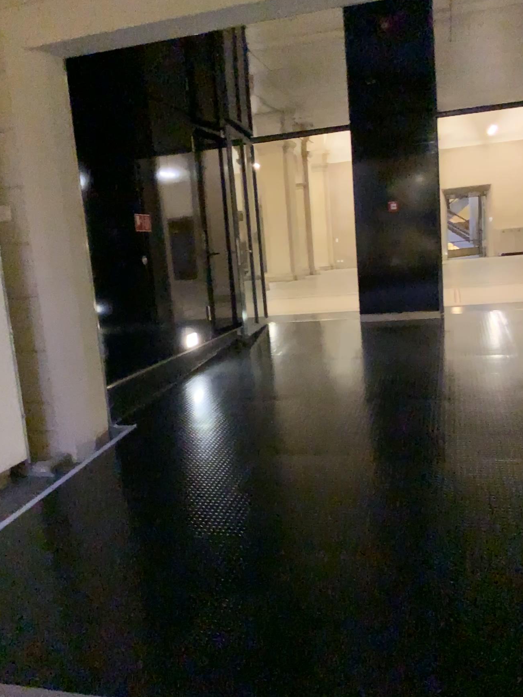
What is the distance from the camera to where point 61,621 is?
2647 mm

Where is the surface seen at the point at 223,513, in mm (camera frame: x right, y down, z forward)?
(-199, 879, 3444)

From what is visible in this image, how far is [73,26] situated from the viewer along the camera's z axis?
170 inches

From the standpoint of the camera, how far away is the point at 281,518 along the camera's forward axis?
3.32 meters

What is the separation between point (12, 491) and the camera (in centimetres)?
409

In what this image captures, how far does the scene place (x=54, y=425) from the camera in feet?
15.7

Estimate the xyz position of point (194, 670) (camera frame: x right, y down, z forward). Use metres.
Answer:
(-0.24, 1.14, 2.28)

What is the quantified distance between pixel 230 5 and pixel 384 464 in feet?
9.83

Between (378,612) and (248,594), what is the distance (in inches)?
21.6

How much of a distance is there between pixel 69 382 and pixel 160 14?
2659 millimetres

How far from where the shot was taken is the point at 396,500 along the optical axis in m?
3.38

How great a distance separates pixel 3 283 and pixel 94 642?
2.80m

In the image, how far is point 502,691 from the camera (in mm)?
2026

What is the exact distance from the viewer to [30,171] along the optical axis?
14.9ft

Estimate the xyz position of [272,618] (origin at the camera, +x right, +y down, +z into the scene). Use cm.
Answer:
(4, 105, 250)

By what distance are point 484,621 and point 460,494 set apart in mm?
1026

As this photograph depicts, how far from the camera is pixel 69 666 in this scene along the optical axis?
7.85 ft

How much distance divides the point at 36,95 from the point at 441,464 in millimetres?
3669
